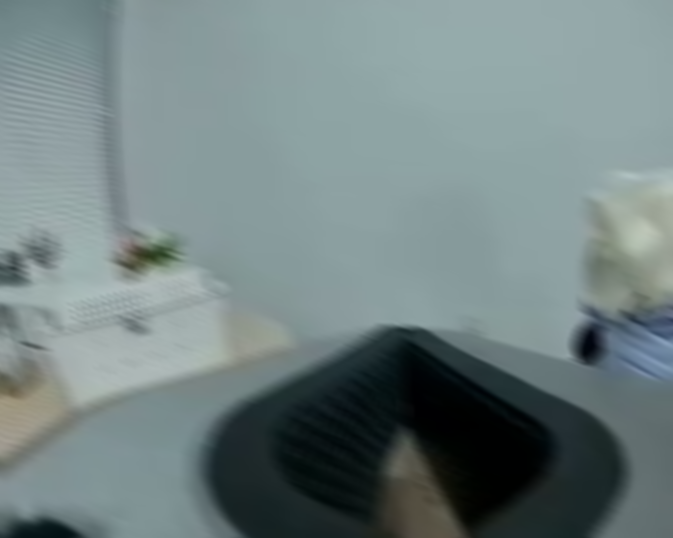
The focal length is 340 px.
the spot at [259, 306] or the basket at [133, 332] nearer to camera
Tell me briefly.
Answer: Going with the basket at [133, 332].
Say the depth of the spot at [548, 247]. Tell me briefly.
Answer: Estimated at 1.3 m.
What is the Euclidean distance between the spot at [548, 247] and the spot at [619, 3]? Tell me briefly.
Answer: Straight line: 1.2 m.
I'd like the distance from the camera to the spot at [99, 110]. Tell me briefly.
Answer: Close to 1.2 m.
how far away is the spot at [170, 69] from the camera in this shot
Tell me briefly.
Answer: About 1.4 m from the camera.
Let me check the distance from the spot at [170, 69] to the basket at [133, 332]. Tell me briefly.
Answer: They're about 1.4 m apart.
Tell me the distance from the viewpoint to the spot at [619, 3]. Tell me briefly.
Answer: Looks like 0.9 m.
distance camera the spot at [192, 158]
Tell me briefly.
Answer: It's about 1.5 m away.
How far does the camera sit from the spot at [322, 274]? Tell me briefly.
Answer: About 1.6 m from the camera.
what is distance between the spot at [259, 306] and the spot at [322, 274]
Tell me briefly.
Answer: 0.4 m
